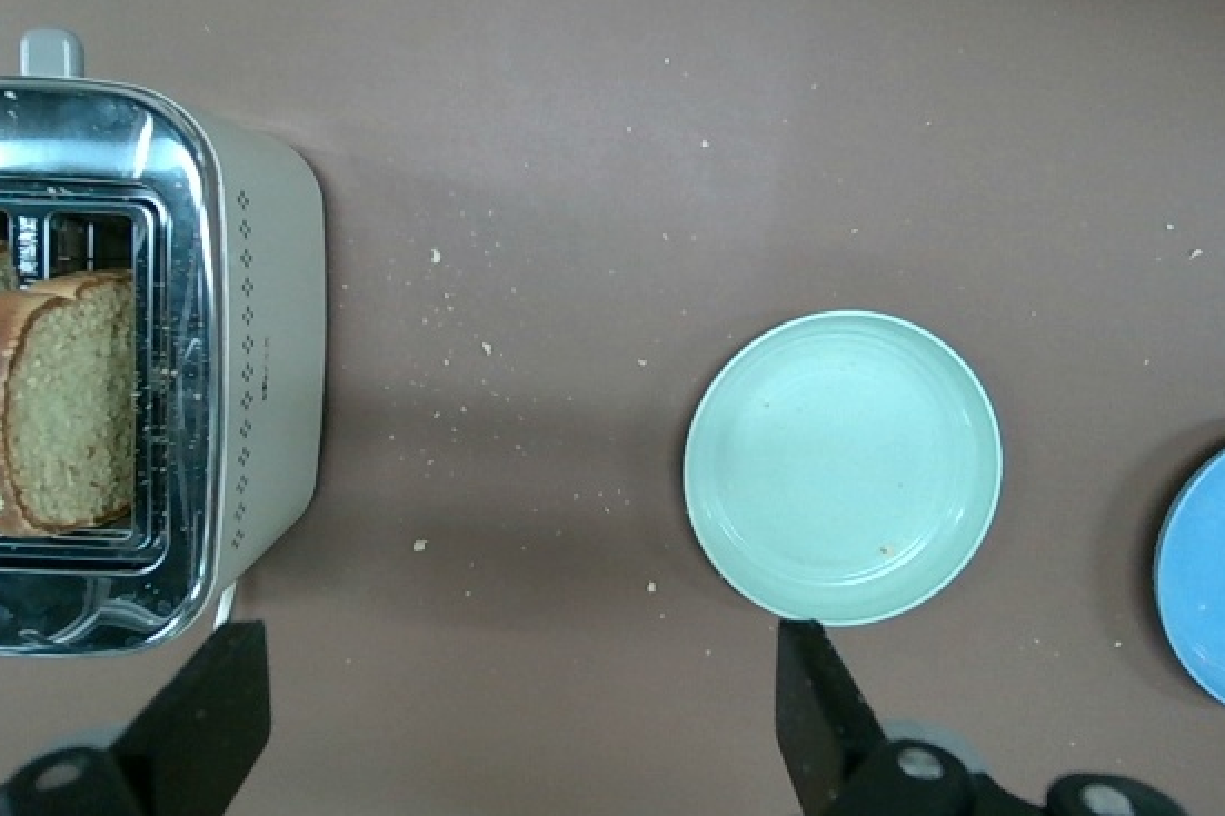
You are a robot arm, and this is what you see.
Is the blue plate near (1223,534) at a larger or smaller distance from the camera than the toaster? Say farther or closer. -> Farther.
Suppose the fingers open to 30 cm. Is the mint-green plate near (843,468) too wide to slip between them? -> No.
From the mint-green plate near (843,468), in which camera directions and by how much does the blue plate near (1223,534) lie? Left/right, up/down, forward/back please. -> Right 25.1 cm / down 4.5 cm / forward 0.6 cm.
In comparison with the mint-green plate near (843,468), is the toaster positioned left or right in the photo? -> Left.
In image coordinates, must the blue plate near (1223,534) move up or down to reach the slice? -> Up.
